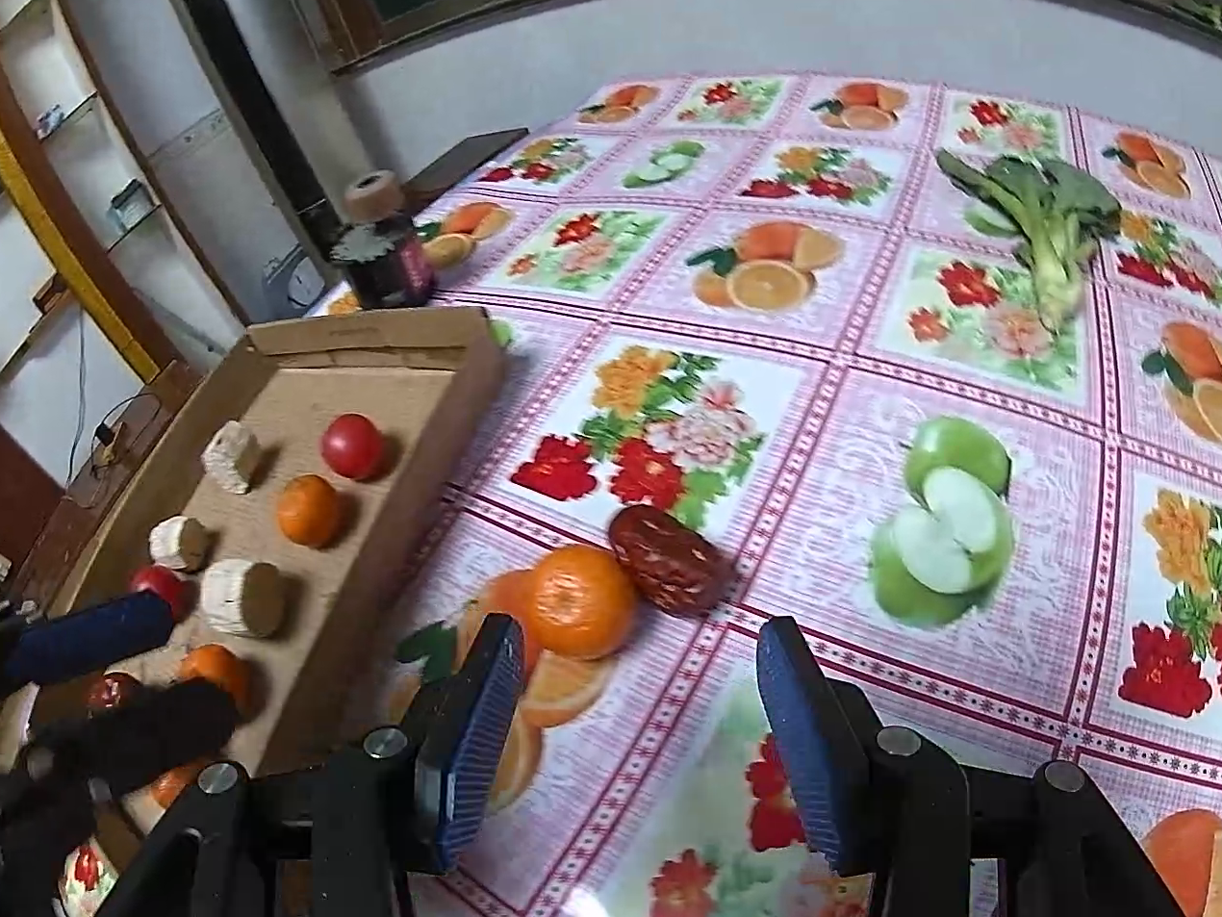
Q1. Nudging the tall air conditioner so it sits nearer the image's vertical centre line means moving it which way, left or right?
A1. right

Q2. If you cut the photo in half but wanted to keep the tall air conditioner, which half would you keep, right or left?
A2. left

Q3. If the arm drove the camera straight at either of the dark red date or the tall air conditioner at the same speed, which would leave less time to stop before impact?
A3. the dark red date

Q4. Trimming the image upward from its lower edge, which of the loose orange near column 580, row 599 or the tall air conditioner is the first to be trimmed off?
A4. the loose orange

